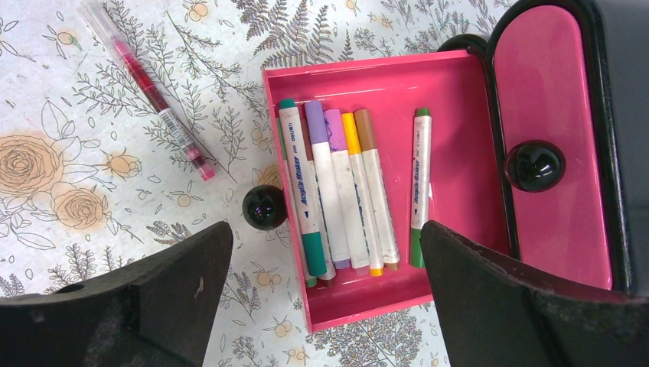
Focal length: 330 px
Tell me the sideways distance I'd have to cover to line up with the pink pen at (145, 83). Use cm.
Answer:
Left by 12.8 cm.
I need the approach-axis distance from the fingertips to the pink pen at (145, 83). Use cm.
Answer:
12.3 cm.
